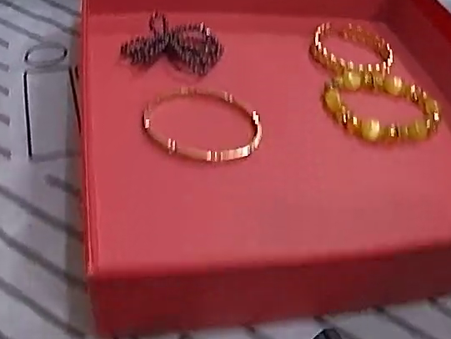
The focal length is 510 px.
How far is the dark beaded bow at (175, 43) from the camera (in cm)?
31.1
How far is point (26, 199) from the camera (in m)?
0.23
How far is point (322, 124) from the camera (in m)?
0.27
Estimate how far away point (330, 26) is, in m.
0.33
